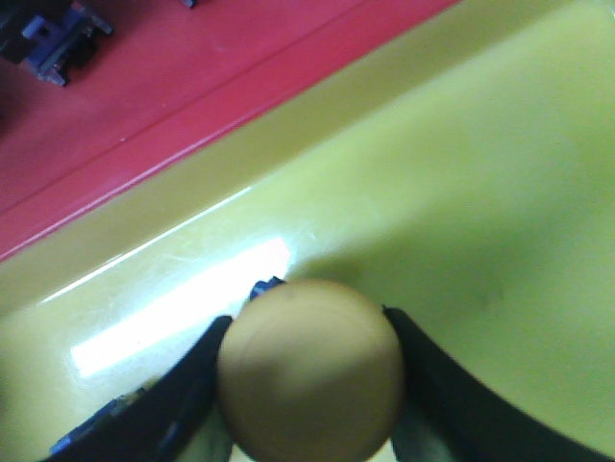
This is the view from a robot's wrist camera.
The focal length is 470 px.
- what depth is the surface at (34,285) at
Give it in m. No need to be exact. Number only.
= 0.19
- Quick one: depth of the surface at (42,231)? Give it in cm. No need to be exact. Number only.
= 16
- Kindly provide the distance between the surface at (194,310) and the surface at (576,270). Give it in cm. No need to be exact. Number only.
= 14
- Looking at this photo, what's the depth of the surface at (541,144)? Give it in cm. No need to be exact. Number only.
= 18
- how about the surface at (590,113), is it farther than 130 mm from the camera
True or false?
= true
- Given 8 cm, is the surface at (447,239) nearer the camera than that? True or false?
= false
